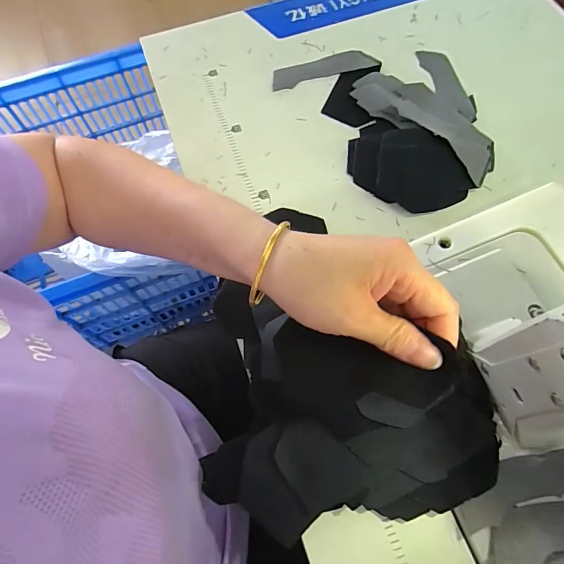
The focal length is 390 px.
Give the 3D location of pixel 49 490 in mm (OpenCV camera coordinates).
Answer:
(-94, 85, 157)

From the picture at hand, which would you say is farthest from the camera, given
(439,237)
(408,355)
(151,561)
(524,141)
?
(524,141)

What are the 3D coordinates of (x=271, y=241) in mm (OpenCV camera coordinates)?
(-6, -23, 221)

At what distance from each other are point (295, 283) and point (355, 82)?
354 mm

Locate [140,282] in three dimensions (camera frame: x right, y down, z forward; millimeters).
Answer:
(-232, 0, 635)

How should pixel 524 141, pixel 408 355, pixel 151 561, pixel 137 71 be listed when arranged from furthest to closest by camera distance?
pixel 137 71, pixel 524 141, pixel 408 355, pixel 151 561

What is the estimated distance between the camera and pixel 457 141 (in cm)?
40.2

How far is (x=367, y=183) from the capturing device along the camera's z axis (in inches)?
16.15

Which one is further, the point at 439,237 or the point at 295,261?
the point at 439,237

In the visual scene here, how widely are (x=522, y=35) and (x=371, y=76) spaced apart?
22.2 centimetres

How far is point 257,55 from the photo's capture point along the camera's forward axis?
1.606 ft

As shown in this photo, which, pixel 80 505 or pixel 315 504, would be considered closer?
pixel 80 505

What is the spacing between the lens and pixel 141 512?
0.181m

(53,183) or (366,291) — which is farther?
(53,183)

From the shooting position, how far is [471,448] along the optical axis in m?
0.286

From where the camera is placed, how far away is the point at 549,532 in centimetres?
26.7

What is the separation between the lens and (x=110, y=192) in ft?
0.928

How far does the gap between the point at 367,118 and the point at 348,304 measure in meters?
0.317

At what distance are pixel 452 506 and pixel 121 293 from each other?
1.780 feet

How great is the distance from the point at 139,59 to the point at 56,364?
75.3 cm

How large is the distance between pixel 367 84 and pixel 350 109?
0.126 feet

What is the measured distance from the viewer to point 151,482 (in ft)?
0.632

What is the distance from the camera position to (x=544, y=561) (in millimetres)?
257
